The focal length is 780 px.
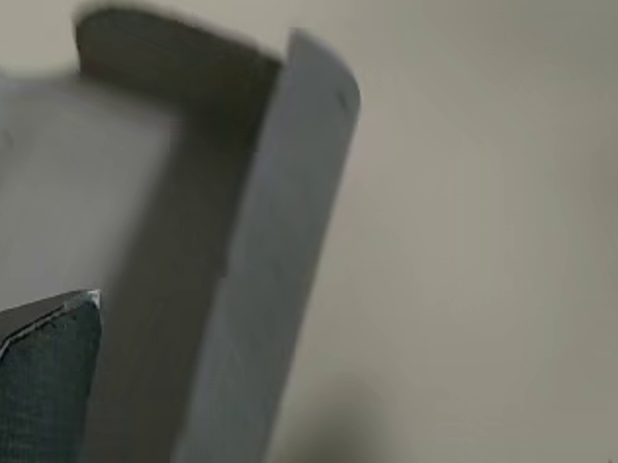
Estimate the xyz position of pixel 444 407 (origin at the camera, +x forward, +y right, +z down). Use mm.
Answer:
(138, 24, 31)

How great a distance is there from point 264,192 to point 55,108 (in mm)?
76

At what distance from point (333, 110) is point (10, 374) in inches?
2.89

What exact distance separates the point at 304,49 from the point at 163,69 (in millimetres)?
47

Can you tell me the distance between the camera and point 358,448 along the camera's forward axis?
0.133 m

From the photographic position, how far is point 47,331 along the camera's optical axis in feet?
0.273

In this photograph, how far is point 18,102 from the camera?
168mm

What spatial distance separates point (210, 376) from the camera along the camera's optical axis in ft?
0.334

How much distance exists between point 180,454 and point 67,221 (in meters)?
0.070

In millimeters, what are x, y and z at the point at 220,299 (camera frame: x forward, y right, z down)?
(105, -12, 9)

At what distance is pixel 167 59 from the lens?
0.164 metres

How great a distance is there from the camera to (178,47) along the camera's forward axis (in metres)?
0.160

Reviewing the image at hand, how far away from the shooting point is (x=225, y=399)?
0.102 meters

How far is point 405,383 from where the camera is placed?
140 millimetres

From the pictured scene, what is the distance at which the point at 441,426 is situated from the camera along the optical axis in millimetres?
136

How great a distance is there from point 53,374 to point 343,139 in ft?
0.210

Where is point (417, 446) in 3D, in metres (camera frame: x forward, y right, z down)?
(0.134, 0.019, 0.037)
